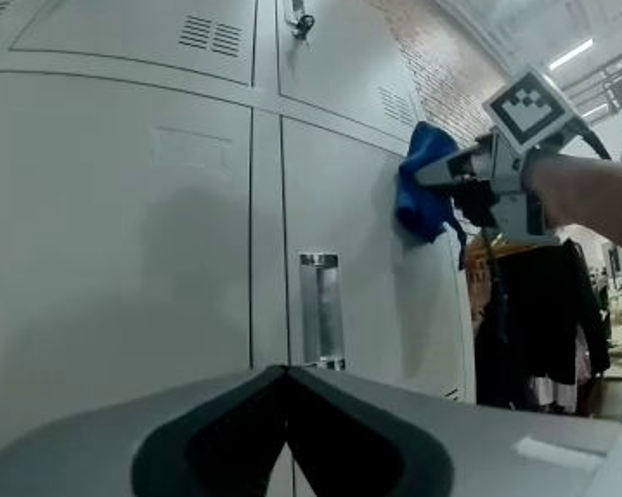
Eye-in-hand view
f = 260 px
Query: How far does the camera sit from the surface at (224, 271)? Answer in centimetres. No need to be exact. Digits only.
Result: 19
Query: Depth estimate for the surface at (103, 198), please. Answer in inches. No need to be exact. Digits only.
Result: 6
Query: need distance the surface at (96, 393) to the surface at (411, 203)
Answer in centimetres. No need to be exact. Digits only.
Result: 34
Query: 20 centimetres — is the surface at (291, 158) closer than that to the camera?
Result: No
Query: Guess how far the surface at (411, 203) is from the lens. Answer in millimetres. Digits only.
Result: 300
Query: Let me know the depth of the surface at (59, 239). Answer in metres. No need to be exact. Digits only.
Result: 0.13
